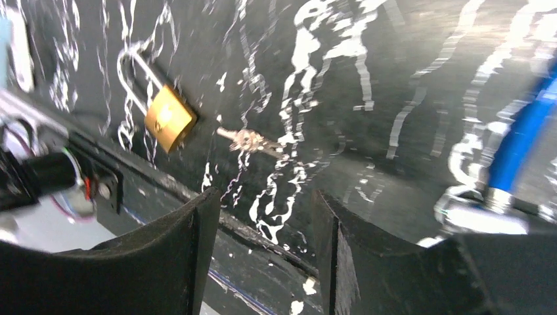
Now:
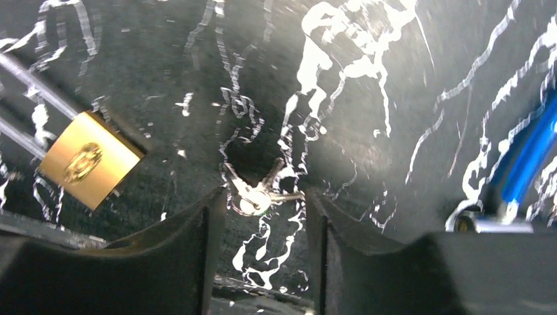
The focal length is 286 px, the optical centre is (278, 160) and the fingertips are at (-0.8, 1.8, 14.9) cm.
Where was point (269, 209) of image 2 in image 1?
[275, 170]
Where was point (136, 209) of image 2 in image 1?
[192, 158]
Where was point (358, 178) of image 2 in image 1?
[345, 149]
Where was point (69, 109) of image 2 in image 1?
[161, 85]
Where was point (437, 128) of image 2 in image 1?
[418, 106]
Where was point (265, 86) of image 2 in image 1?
[270, 68]
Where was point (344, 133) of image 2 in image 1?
[331, 106]
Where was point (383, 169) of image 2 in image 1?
[367, 142]
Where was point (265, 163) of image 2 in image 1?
[271, 130]
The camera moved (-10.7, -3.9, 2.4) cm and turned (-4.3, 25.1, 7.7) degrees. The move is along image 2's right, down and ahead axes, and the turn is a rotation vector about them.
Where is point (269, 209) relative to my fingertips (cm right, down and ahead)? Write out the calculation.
In image 1: (275, 170)
Lens distortion: small
Without the rotation = (275, 170) rotated by (4.3, -25.1, -7.7) degrees = (141, 158)
Disparity in x = 141 - 269 = -128 px
Pixels from centre = 141 - 278 = -137 px
Depth = (focal length * move right - pixels from centre * move ahead) / disparity = (286 * (-10.7) - (-137) * 2.4) / (-128) = (-3060.2 - (-328.8)) / (-128) = -2731.4 / (-128) = 21.3 cm
Right of the camera = (x - centre x) * depth / focal length = (269 - 278) * 21.3 / 286 = -0.7 cm
Down from the camera = (y - centre y) * depth / focal length = (209 - 160) * 21.3 / 286 = 3.6 cm
From the fingertips = (right, down, depth) - fingertips = (-0.7, 3.6, 21.3) - (-0.8, 1.8, 14.9) = (0.1, 1.8, 6.4) cm
Would closing now pinch that exact spot? no
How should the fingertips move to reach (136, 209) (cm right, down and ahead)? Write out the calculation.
In image 1: (192, 158)
Lens distortion: small
Without the rotation = (192, 158) rotated by (4.3, -25.1, -7.7) degrees = (21, 158)
Disparity in x = 21 - 136 = -115 px
Pixels from centre = 21 - 278 = -257 px
Depth = (focal length * move right - pixels from centre * move ahead) / disparity = (286 * (-10.7) - (-257) * 2.4) / (-115) = (-3060.2 - (-616.8)) / (-115) = -2443.4 / (-115) = 21.2 cm
Right of the camera: about -10.7 cm
Down from the camera: about 3.7 cm
From the fingertips = (right, down, depth) - fingertips = (-10.7, 3.7, 21.2) - (-0.8, 1.8, 14.9) = (-9.9, 1.9, 6.3) cm
Would closing now pinch that exact spot? no
